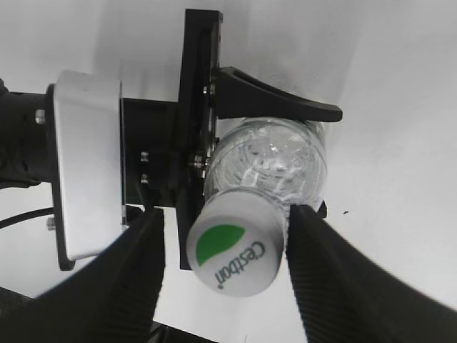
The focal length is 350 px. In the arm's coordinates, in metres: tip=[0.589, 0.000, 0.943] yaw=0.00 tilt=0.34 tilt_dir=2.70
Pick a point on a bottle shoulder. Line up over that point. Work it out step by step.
Bottle shoulder: pixel (268, 161)
Spot straight below the gripper: (226, 231)
Offset right in the image ≈ 0.005 m
Offset up in the image ≈ 0.011 m
Image right, in the arm's axes = (cos(yaw), sin(yaw)) = (cos(0.00), sin(0.00)) = (1.000, 0.000)
Image up, in the arm's axes = (-sin(yaw), cos(yaw)) = (0.000, 1.000)
Move = offset right × image right + offset up × image up = 0.005 × (1.000, 0.000) + 0.011 × (0.000, 1.000) = (0.005, 0.011) m
Goal = tip + move = (0.589, 0.000) + (0.005, 0.011) = (0.594, 0.011) m
Length of the move = √(0.005² + 0.011²) = 0.012 m
Already lined up (within 0.02 m)? 0.012 < 0.02, so yes
